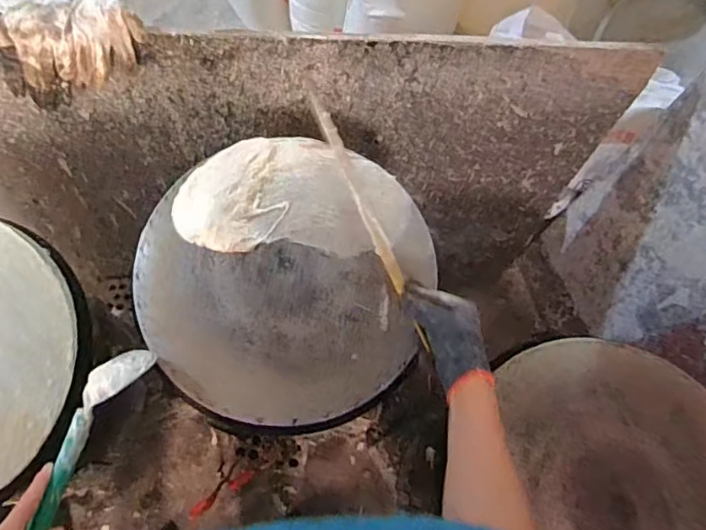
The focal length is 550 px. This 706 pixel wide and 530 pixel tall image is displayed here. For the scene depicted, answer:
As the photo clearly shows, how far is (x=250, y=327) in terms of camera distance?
678 millimetres

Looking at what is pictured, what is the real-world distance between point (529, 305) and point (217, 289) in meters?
1.179

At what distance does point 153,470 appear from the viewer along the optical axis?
1.389 m

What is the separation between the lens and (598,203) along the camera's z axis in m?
1.249

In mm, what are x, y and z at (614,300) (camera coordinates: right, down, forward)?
(583, 81, 1283)

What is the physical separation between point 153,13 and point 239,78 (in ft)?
4.338

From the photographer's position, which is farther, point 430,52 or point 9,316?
point 430,52

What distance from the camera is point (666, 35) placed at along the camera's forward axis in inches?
66.30

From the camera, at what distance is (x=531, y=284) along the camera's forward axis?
5.450ft

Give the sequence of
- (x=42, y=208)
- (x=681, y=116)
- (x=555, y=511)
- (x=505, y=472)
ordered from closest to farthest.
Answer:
(x=505, y=472) → (x=555, y=511) → (x=681, y=116) → (x=42, y=208)

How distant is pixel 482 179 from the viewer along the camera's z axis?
1.143 m

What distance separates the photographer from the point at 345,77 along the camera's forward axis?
87.4cm

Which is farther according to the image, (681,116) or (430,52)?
(681,116)

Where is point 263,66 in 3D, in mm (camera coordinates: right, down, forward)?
(-139, -307, 845)

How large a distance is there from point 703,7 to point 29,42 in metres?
1.685

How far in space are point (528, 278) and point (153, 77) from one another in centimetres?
121.7

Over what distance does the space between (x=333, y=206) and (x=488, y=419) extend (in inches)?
13.32

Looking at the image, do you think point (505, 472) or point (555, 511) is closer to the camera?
point (505, 472)

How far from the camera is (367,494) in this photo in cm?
144.8

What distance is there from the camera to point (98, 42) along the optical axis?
75.8cm

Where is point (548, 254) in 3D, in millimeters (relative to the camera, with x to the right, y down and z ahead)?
(512, -28, 1494)

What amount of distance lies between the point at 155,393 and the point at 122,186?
0.433 meters

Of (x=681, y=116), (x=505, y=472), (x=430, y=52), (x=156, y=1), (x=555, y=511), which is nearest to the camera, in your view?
(x=505, y=472)
